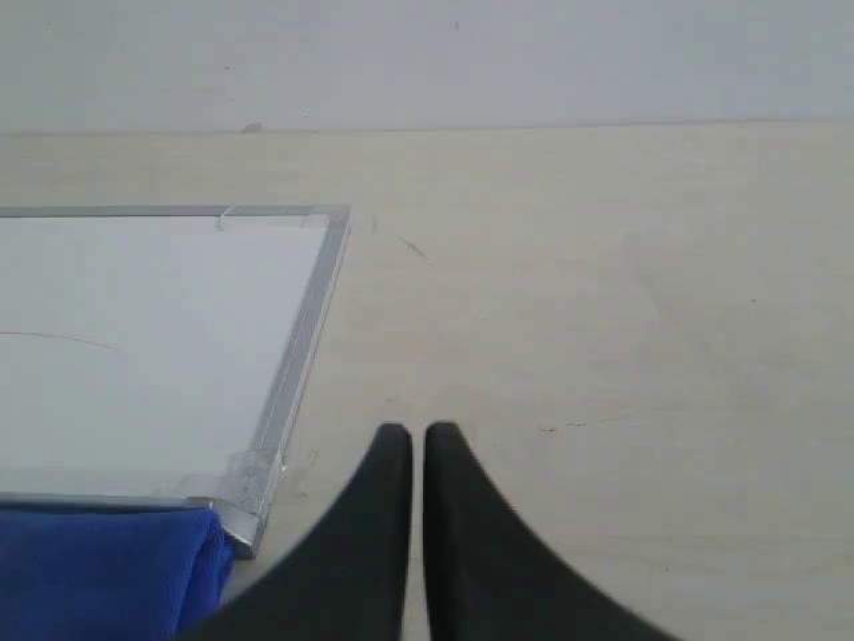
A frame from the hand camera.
Input: In the camera image, which side of the blue cloth @ x=100, y=576 is the gripper on: left or right?
(1) right (2) left
Output: (1)
Input: If the goal is clearance from the whiteboard @ x=134, y=347, is the correct sideways move for the gripper right or left?
(1) left (2) right
Output: (2)
Input: To be placed on the whiteboard @ x=134, y=347, does the blue cloth @ x=100, y=576 have to go down or up in the frame?
(1) down (2) up
Output: (2)
Input: Camera-relative depth: does the whiteboard @ x=134, y=347 move closer or farther to get to the blue cloth @ x=100, y=576?
(1) farther (2) closer
Output: (2)
